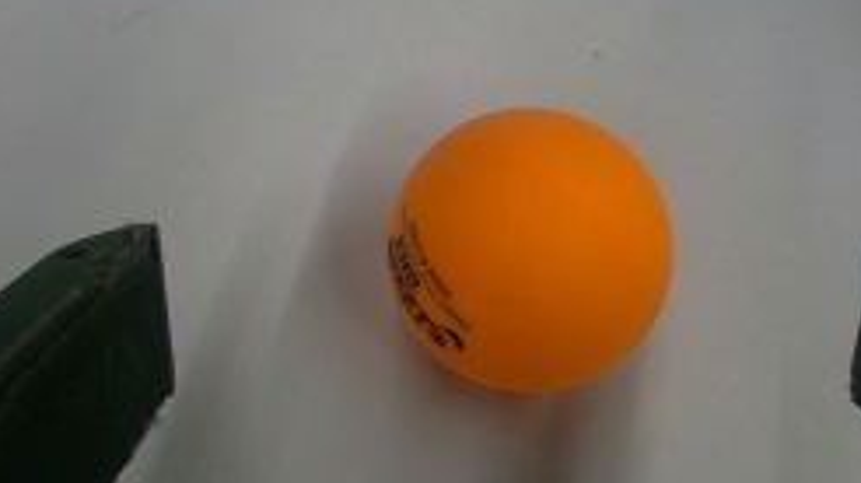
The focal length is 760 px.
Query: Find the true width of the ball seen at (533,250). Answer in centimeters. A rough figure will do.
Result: 4 centimeters
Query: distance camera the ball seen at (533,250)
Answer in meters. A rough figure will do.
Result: 0.10 meters
